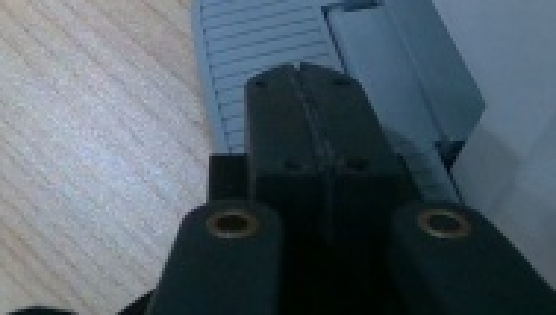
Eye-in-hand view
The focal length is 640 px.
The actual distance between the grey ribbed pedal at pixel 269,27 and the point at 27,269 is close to 6.5 centimetres.
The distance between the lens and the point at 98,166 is 12.5 centimetres.
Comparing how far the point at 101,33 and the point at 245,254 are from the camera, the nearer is the point at 245,254.
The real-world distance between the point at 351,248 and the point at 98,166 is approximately 6.5 centimetres.
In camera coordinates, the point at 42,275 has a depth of 11.3 centimetres.
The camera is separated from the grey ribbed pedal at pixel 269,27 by 12.9 centimetres.
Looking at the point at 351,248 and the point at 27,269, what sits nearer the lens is the point at 351,248.
